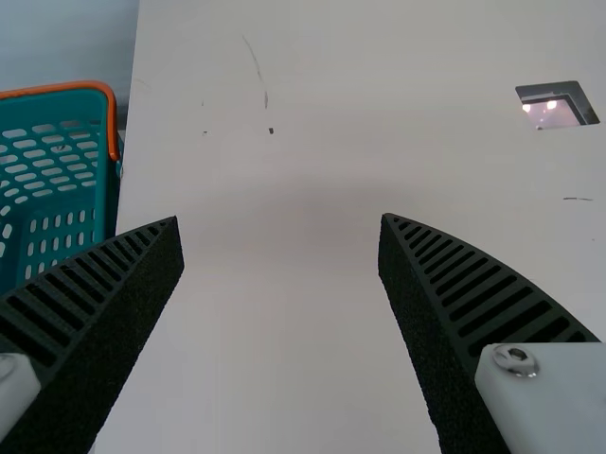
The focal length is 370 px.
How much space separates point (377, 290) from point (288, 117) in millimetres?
170

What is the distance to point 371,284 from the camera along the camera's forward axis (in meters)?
0.27

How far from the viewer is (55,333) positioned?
0.255 feet

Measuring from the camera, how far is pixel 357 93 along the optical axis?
13.41 inches

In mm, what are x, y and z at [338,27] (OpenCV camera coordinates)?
(36, -198, 376)

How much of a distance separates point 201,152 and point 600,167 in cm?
33.8

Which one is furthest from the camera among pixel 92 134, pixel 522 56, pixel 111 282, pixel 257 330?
pixel 92 134

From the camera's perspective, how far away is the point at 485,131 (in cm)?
32.3

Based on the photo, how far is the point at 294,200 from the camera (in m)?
0.30

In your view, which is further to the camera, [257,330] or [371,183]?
[371,183]

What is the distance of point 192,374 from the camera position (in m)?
0.25

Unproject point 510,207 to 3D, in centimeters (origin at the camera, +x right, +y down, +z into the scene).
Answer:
(16.6, -1.1, 29.3)

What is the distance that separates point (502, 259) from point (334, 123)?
17.6cm

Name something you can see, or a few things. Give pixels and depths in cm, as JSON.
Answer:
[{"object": "teal basket", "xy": [57, 87], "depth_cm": 41.0}]

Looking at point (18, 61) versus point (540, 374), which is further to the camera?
point (18, 61)

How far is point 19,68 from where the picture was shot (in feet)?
1.77

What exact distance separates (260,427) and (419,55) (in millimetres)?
350

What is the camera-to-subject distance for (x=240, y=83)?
34.6 centimetres
